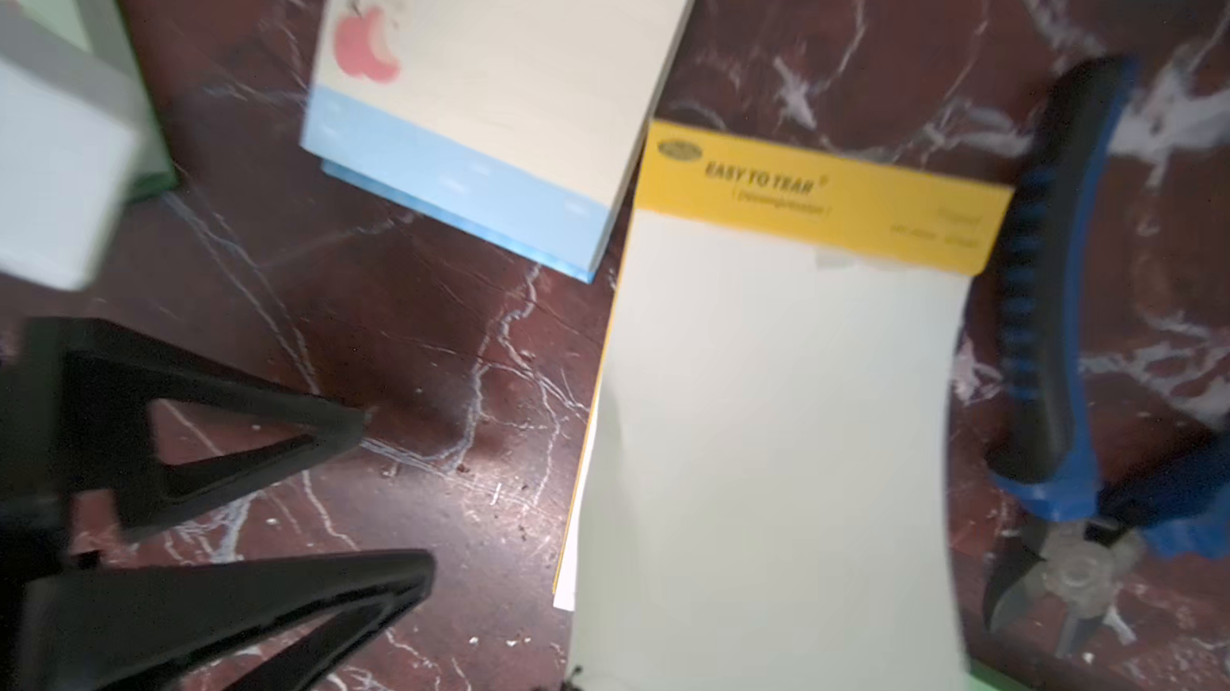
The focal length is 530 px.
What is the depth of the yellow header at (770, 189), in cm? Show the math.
Real size ≈ 9.2 cm
Opposite edges: (642, 165), (996, 232)
Apparent size = √((996 − 642)² + (232 − 165)²) = 360 px
Depth = focal length × real size / apparent size = 530 × 9.2 / 360 = 13.5 cm
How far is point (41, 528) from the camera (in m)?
0.10
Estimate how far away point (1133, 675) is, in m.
0.18
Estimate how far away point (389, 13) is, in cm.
14.2
